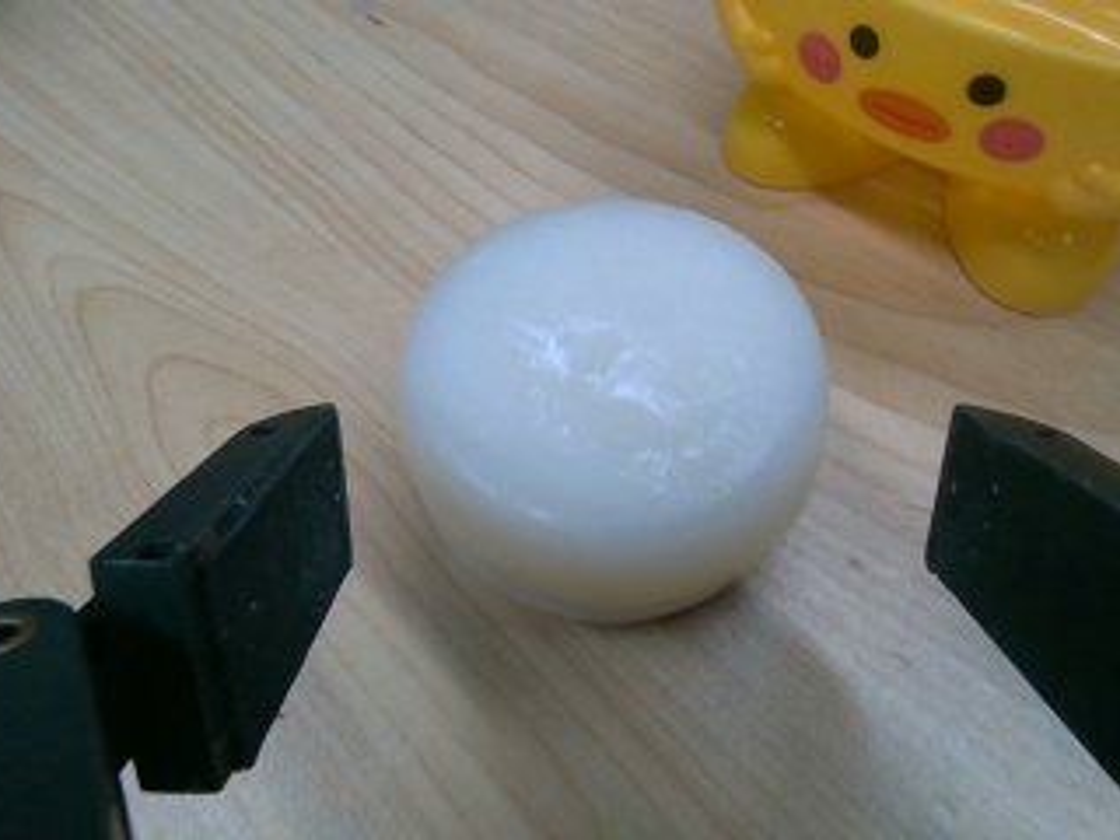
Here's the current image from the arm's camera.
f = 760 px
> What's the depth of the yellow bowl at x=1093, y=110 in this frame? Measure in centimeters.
Estimated at 11.3 centimeters.
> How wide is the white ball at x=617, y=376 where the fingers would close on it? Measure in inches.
2.3 inches wide.
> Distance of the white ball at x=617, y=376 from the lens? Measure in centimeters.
The depth is 10.4 centimeters.
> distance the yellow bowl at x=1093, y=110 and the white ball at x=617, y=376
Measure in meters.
Around 0.083 meters.
